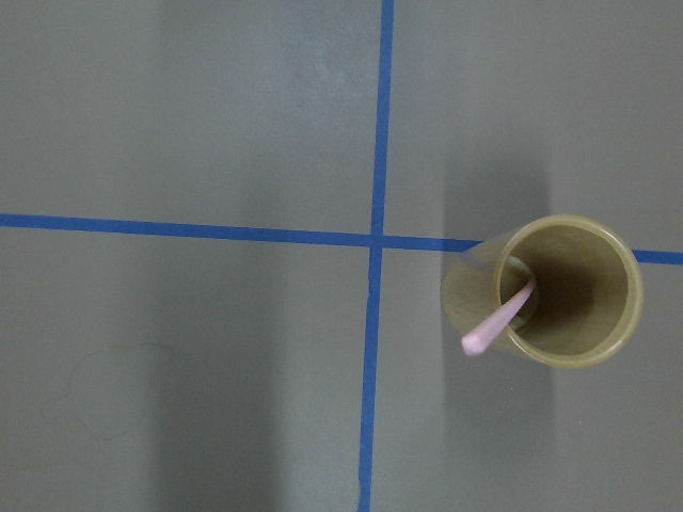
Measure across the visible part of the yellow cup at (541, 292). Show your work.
Physical size ≈ 7.8 cm
Endpoints: (537, 361), (547, 217)
Apparent size = √((547 - 537)² + (361 - 217)²) = 144 px
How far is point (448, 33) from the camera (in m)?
0.411
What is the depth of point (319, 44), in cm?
40.7
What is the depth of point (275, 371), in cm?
38.1
